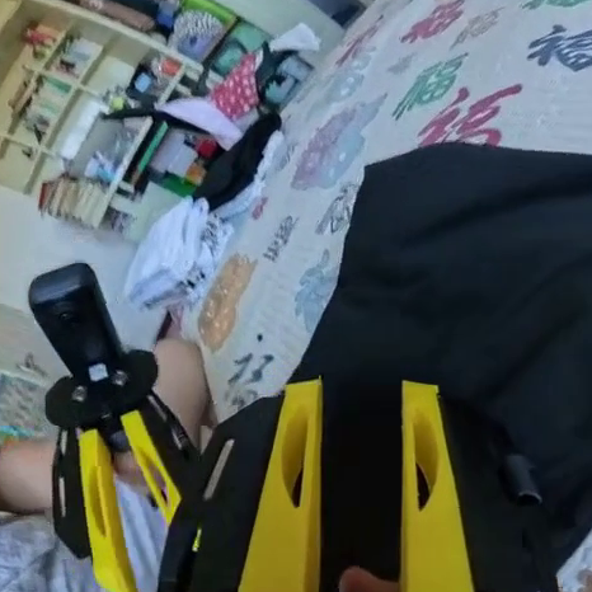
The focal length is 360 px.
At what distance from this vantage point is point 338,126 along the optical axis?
491 mm

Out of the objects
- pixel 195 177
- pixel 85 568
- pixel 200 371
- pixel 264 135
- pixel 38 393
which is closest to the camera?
pixel 85 568

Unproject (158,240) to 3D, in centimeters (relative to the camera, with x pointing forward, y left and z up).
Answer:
(71.4, 27.8, 12.0)

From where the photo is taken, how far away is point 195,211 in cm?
70.5

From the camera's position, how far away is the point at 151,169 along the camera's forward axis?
2.213 metres

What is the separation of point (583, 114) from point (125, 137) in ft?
7.995

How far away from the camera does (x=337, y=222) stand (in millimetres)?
366

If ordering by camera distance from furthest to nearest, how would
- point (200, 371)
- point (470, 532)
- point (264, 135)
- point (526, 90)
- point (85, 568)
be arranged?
point (264, 135) → point (200, 371) → point (85, 568) → point (526, 90) → point (470, 532)

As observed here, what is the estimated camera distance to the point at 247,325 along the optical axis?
0.449 meters

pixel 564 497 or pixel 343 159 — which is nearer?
pixel 564 497

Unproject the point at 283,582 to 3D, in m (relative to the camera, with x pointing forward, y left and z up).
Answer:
(0.051, 0.004, -0.051)

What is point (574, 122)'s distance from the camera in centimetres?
17.8

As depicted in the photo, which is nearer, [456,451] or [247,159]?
[456,451]

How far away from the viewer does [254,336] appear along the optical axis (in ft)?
1.374

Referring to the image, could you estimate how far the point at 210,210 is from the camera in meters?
0.739

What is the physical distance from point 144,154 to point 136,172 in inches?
4.56

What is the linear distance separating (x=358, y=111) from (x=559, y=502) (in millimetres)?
493

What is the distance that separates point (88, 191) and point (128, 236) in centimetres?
37.9

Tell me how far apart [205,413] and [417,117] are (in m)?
0.488

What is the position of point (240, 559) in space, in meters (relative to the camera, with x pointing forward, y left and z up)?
(0.057, 0.013, -0.050)

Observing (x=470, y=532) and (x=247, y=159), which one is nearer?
(x=470, y=532)

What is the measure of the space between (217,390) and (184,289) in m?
0.286

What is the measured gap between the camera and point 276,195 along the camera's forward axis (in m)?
0.567
